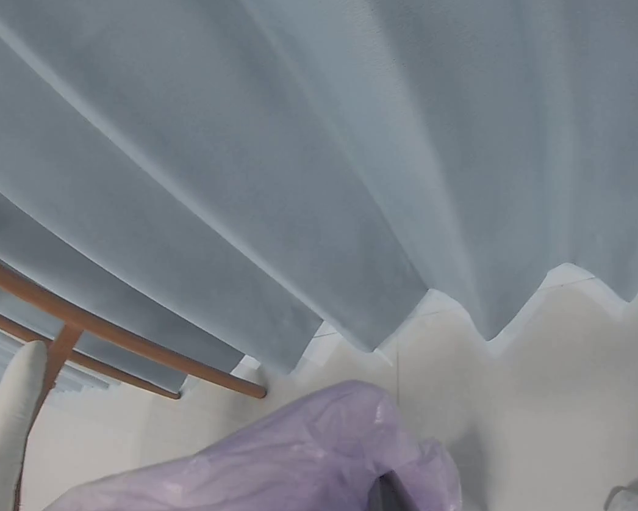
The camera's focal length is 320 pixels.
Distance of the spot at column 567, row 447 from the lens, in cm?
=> 26.9 cm.
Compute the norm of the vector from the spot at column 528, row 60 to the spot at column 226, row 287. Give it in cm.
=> 43.7 cm.
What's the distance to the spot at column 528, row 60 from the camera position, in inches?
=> 7.8 in.
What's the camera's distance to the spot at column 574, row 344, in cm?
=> 33.7 cm.
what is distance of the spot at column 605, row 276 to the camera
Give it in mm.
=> 317 mm.
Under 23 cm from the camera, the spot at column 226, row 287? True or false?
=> False.
